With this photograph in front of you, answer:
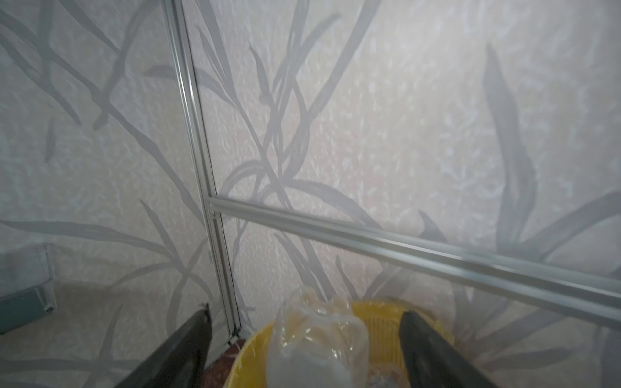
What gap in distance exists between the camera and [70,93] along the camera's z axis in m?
0.39

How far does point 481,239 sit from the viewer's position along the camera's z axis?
9.70 inches

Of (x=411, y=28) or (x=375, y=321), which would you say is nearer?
(x=411, y=28)

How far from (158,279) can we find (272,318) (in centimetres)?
29.7

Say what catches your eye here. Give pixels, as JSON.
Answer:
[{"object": "clear bottle", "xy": [315, 339]}]

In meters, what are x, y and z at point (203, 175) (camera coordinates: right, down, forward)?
(-0.255, -0.049, 0.567)

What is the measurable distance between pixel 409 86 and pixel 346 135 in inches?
3.78

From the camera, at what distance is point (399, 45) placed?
25.2cm

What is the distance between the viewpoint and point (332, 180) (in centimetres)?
35.6

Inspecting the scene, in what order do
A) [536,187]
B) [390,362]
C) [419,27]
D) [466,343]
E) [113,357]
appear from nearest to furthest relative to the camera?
[536,187] → [419,27] → [466,343] → [390,362] → [113,357]

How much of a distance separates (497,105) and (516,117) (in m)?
0.02

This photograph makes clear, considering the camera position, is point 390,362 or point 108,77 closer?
point 390,362

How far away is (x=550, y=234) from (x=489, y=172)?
75 millimetres

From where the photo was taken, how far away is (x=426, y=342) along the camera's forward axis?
0.07 m

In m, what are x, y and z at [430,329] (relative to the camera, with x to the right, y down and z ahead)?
(0.045, 0.044, 0.077)

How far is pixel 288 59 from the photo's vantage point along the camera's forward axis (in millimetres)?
351

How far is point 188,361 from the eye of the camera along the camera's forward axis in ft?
0.25

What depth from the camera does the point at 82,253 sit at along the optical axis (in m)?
0.43
